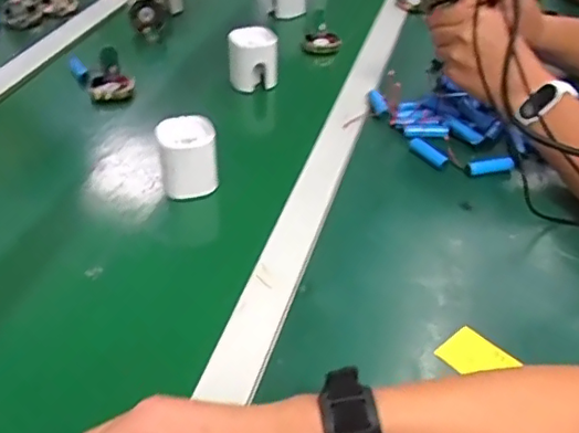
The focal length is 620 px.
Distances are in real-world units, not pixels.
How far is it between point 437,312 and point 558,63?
45.8 centimetres

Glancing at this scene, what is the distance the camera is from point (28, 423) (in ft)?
2.070

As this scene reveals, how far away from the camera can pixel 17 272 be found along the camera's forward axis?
0.657m

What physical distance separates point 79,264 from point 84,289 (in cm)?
2.8

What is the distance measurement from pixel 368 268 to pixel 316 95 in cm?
63.9

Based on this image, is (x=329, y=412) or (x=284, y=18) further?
(x=284, y=18)

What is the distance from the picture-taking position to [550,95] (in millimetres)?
629

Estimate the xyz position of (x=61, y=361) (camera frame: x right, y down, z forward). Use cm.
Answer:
(-24.2, 15.4, 65.6)

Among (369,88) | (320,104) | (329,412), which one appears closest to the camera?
(329,412)

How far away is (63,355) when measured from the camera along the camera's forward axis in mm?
659

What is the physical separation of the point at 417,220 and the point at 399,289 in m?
0.095

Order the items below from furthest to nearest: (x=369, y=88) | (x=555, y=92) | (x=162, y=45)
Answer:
1. (x=162, y=45)
2. (x=369, y=88)
3. (x=555, y=92)

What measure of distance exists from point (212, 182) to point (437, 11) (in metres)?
0.323

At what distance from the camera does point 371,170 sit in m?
0.671

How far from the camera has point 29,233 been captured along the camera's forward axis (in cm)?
66.5

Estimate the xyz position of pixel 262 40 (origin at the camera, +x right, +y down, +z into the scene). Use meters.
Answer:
(-0.036, -0.235, 0.826)

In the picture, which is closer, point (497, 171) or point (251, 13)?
point (497, 171)

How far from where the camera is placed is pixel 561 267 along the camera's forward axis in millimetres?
557

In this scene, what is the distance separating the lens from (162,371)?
0.674 metres

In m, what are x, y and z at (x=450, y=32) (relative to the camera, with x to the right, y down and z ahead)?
(0.171, -0.196, 0.660)

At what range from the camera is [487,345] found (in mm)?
491

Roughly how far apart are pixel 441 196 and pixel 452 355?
0.712ft
